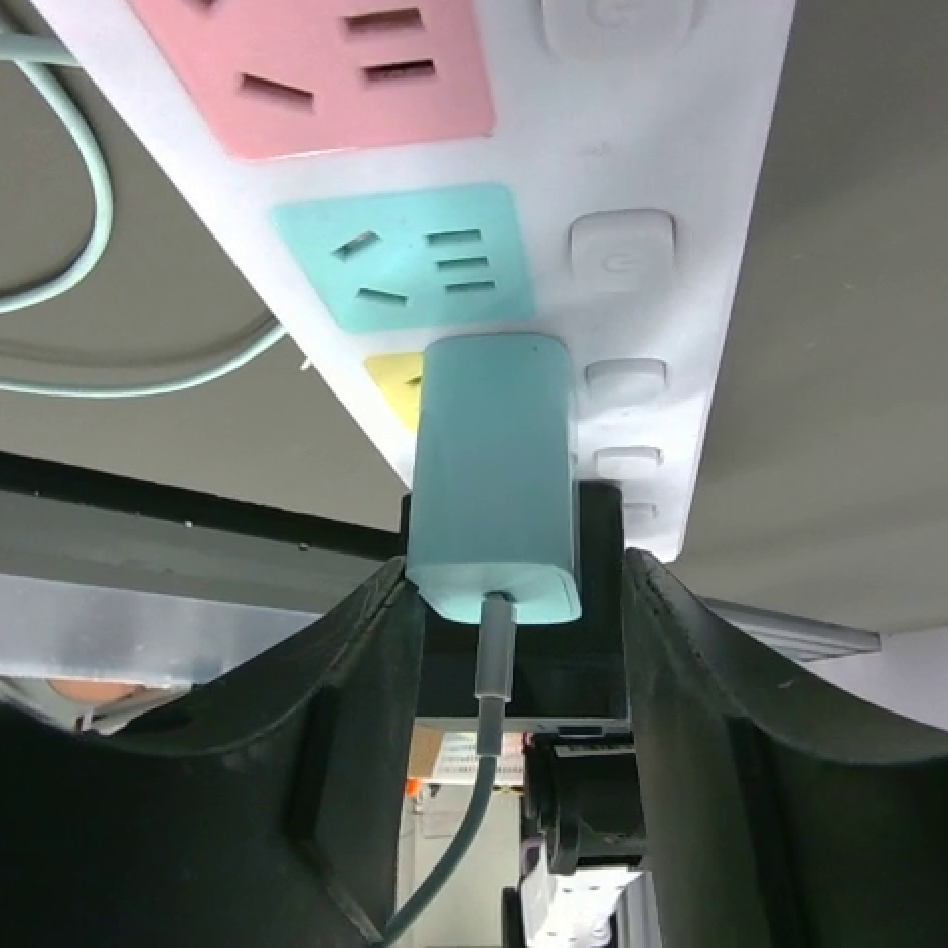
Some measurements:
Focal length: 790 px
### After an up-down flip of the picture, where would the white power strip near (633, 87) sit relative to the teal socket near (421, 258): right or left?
Right.

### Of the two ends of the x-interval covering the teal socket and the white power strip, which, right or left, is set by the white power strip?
Right.

